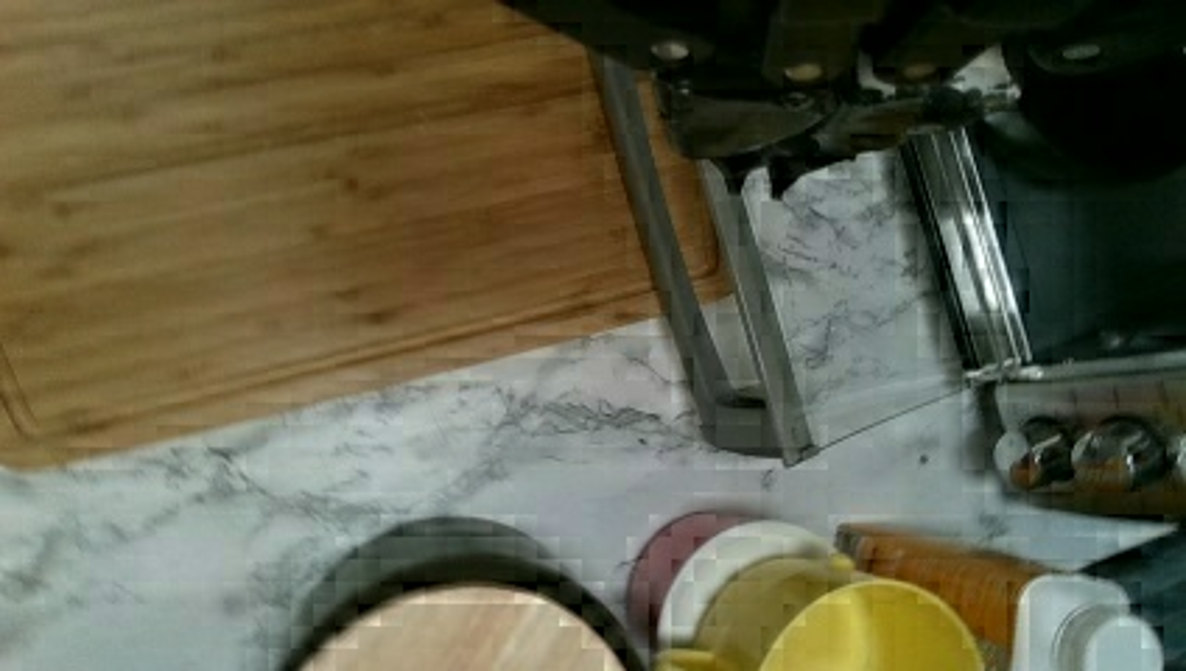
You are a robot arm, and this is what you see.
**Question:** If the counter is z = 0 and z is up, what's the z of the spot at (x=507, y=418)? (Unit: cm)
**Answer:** 0.0 cm

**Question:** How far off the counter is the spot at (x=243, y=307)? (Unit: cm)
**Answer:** 1.6 cm

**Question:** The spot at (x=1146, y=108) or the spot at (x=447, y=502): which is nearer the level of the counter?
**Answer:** the spot at (x=447, y=502)

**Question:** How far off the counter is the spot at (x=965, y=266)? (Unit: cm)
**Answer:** 3.5 cm

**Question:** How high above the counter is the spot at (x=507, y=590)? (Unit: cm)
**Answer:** 15.6 cm

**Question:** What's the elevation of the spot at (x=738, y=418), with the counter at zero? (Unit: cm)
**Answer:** 5.7 cm

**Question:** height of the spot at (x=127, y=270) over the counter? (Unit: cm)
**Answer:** 1.6 cm

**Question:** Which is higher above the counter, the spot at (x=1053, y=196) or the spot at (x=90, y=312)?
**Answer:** the spot at (x=1053, y=196)

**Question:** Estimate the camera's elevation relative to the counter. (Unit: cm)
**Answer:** 48.8 cm

